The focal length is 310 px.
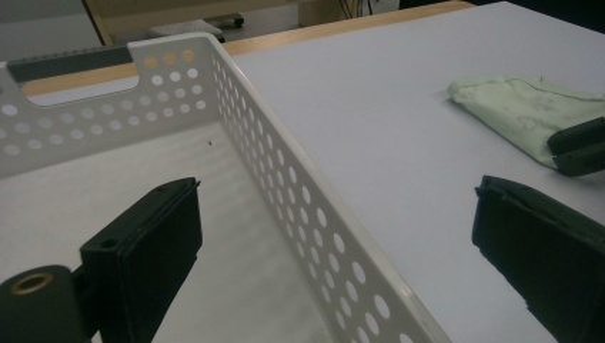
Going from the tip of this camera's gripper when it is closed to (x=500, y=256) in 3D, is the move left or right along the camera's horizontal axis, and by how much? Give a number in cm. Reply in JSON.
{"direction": "right", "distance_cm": 4.3}

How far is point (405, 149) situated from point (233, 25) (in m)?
2.052

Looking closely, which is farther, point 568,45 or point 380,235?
point 568,45

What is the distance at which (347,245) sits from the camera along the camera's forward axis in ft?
0.412

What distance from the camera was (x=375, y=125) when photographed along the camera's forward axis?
0.305 meters

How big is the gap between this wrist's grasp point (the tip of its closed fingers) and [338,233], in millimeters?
25

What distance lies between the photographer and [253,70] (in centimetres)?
38.1

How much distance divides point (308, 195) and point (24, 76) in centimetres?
22.5

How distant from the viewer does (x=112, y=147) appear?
271mm

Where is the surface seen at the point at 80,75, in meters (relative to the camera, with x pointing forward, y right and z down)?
(0.410, -0.297, -0.129)

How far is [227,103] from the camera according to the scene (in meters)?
0.252

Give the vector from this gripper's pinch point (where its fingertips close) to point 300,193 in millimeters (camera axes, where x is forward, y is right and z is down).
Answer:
(44, -11, 4)

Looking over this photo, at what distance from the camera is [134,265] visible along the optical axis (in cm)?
6.1

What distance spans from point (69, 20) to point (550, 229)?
1.433 metres

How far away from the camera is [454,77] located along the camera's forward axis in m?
0.374

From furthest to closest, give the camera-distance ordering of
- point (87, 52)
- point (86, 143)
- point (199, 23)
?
point (199, 23) > point (86, 143) > point (87, 52)

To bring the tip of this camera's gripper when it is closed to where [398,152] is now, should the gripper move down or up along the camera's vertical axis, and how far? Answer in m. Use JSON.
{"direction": "up", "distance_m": 0.025}

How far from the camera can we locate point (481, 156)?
0.274 m

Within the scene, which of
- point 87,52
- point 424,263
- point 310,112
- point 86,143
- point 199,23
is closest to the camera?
point 424,263

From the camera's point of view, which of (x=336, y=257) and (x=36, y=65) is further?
(x=36, y=65)

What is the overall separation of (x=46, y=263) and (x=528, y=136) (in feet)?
1.255

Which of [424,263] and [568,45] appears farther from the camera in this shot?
[568,45]

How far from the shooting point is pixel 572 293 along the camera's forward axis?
0.206ft

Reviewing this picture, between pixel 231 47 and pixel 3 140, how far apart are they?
319 mm

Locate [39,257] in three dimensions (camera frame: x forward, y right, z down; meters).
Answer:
(0.197, -0.169, 0.055)

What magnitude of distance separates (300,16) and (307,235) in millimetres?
2170

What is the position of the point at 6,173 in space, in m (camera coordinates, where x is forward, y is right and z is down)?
(0.244, -0.235, 0.002)
